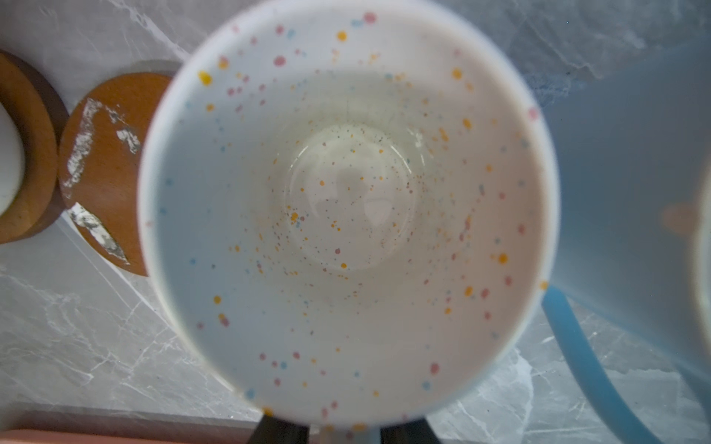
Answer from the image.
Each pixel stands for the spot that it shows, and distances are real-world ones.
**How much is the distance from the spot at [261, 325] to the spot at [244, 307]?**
0.7 cm

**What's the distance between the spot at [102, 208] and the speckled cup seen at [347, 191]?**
14.3 cm

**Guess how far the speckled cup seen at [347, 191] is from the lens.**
13.8 cm

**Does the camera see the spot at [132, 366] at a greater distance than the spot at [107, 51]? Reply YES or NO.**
YES

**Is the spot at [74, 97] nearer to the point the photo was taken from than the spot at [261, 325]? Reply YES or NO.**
NO

